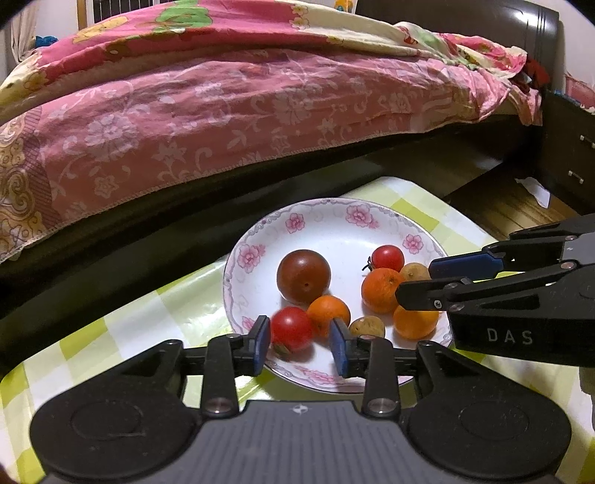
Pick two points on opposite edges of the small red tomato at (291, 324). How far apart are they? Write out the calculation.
Physical size: about 2.8 cm
Opposite edges: (291, 307), (293, 352)
Apparent size = sqrt((293 - 291)^2 + (352 - 307)^2) = 45 px
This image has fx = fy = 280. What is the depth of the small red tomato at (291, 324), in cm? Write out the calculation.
Distance from the camera = focal length * physical size / apparent size = 280 * 2.8 / 45 = 17.4 cm
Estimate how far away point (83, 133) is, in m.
0.146
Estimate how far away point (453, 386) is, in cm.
6.1
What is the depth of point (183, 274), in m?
0.243
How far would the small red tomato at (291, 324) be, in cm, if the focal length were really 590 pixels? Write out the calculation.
Distance from the camera = focal length * physical size / apparent size = 590 * 2.8 / 45 = 36.7 cm
